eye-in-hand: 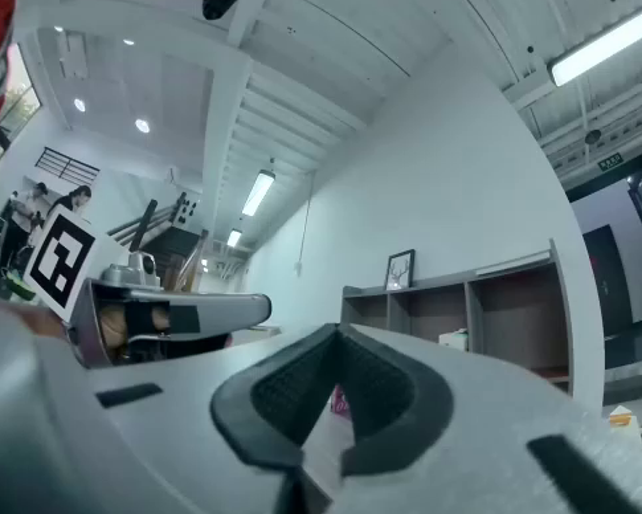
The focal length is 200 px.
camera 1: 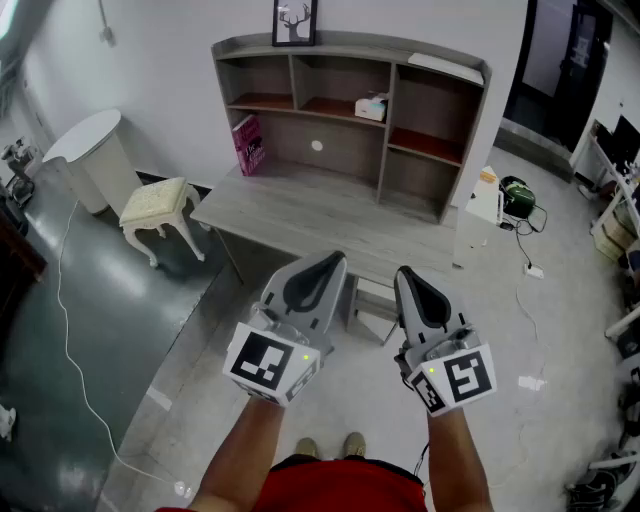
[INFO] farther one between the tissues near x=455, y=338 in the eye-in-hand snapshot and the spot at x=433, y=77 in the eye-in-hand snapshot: The spot at x=433, y=77 in the eye-in-hand snapshot
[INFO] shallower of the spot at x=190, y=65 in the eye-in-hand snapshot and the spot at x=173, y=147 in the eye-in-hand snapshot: The spot at x=190, y=65 in the eye-in-hand snapshot
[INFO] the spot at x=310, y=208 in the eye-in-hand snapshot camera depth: 2.16 metres
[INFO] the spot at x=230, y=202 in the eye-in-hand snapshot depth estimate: 3.33 metres
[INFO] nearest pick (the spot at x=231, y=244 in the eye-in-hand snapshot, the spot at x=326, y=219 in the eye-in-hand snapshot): The spot at x=326, y=219 in the eye-in-hand snapshot
